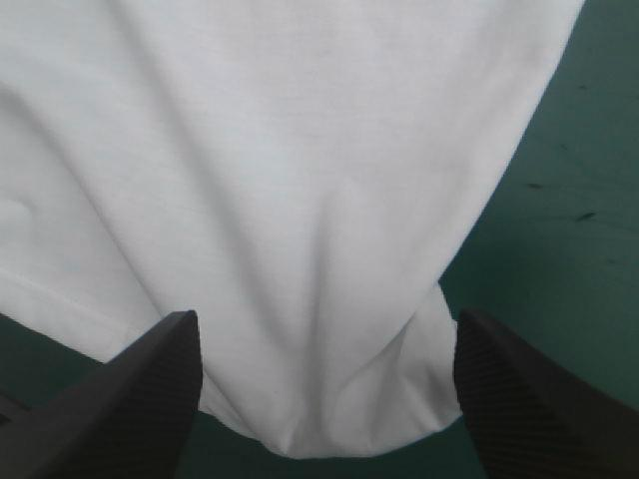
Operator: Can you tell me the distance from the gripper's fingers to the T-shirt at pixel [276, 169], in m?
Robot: 0.080m
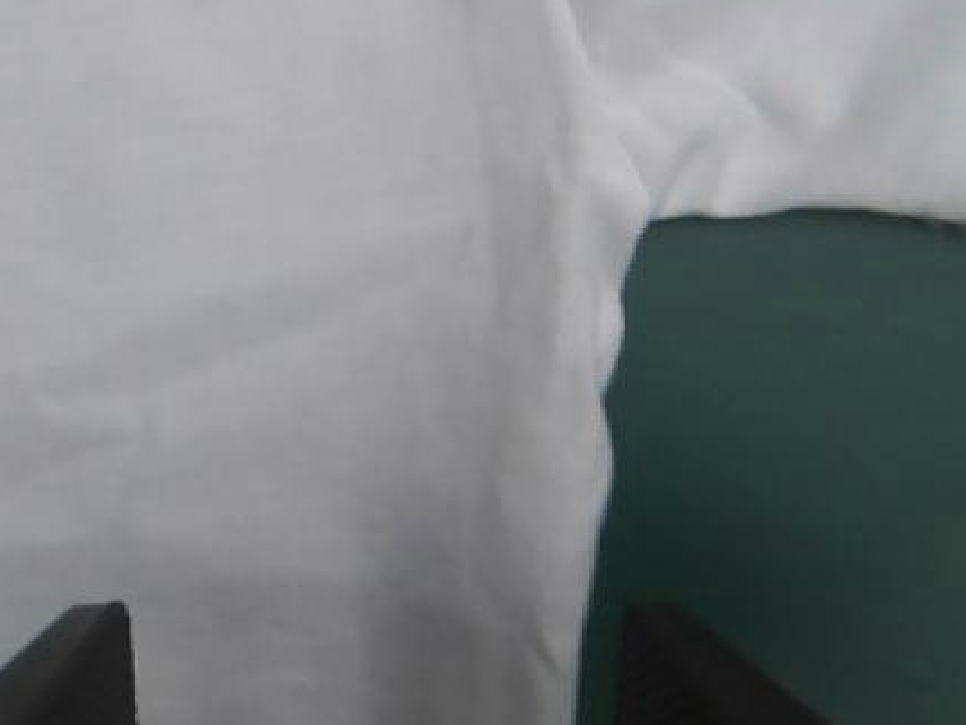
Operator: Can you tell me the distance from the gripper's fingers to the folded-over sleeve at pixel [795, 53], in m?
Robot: 0.103m
